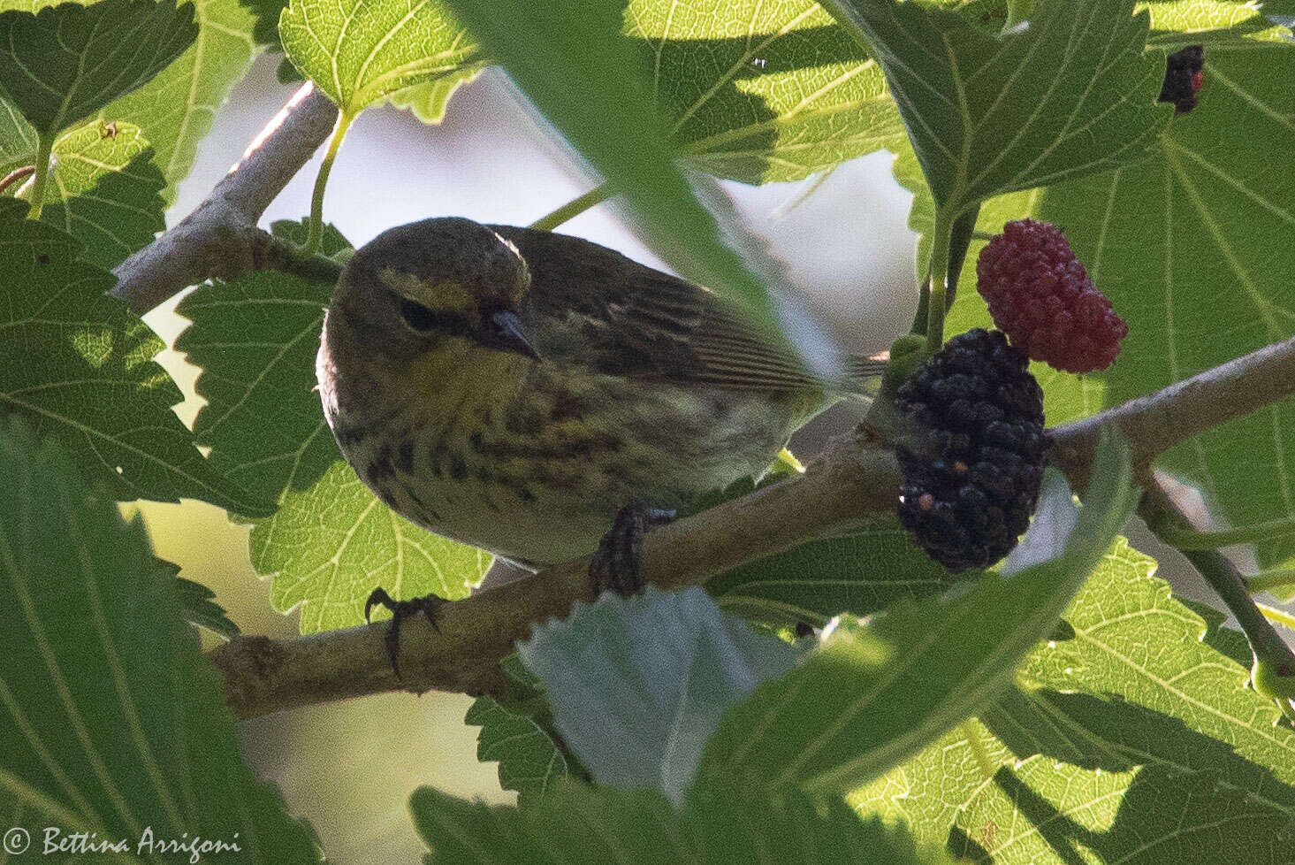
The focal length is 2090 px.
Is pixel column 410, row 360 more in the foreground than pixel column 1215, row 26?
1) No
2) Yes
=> 1) No
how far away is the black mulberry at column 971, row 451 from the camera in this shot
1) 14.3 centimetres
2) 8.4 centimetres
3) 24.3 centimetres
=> 3) 24.3 centimetres
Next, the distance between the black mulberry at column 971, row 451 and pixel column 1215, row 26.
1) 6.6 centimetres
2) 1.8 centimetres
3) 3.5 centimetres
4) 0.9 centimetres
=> 1) 6.6 centimetres
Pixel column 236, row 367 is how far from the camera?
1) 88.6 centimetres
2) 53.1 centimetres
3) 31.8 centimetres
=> 3) 31.8 centimetres
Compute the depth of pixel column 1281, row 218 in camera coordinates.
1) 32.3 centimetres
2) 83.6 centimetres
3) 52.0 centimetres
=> 1) 32.3 centimetres
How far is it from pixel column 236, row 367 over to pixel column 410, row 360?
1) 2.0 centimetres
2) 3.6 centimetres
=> 2) 3.6 centimetres
